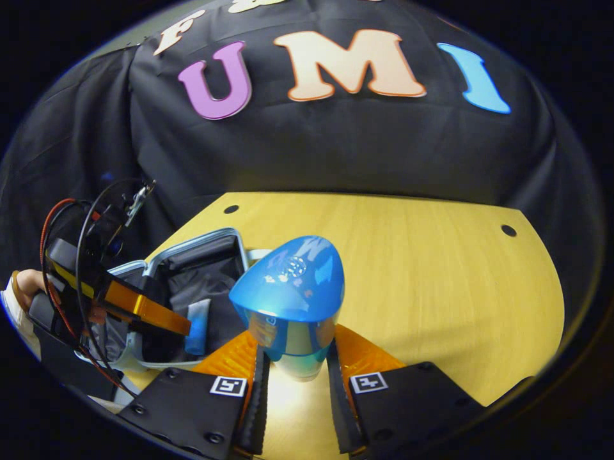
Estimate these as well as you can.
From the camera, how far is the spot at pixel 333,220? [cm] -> The z-distance from the camera to the spot at pixel 333,220 is 55.0 cm.
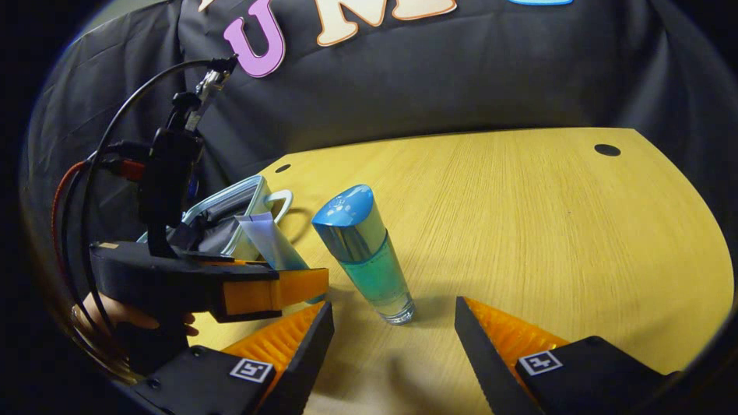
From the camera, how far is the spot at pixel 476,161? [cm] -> The z-distance from the camera to the spot at pixel 476,161 is 43.6 cm.
